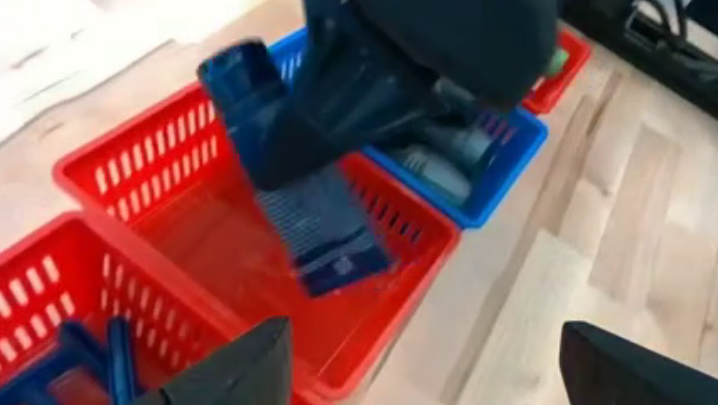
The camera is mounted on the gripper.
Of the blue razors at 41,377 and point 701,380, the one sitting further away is the blue razors at 41,377.
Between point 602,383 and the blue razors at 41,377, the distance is 21.8 cm.
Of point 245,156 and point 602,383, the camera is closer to point 602,383.
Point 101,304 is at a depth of 24.4 cm.
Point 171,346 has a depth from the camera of 23.2 cm.
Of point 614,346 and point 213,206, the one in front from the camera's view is point 614,346.
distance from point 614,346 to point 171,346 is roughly 19.4 cm
